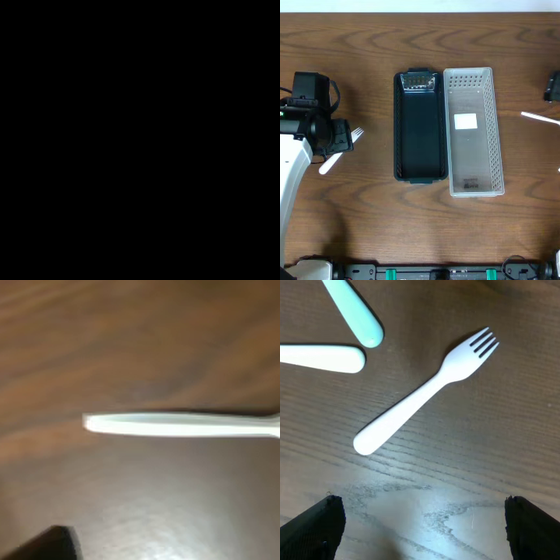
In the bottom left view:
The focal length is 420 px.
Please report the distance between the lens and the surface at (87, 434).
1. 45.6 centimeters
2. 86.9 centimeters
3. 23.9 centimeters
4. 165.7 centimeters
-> 3. 23.9 centimeters
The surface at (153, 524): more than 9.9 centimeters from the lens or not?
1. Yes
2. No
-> 1. Yes
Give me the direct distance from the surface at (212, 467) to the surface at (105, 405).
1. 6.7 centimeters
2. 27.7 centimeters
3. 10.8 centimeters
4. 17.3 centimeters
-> 1. 6.7 centimeters
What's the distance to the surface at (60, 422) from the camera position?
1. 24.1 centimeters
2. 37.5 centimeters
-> 1. 24.1 centimeters
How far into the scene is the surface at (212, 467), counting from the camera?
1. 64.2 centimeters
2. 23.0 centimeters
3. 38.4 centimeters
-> 2. 23.0 centimeters
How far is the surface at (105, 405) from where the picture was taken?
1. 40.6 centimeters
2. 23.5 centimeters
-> 2. 23.5 centimeters
